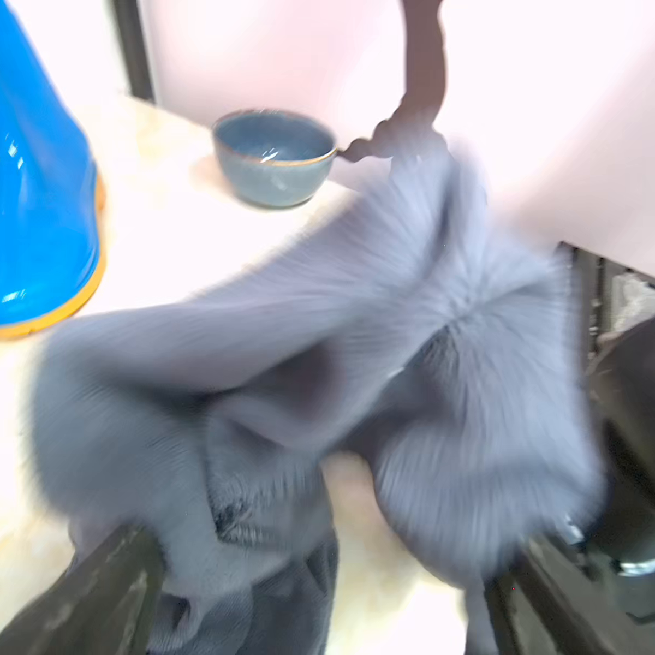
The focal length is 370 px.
the orange-yellow sole at pixel (24,328) approach depth from the jaw tips (cm):
17.6
the orange-yellow sole at pixel (24,328) L/R of the fingertips:
left
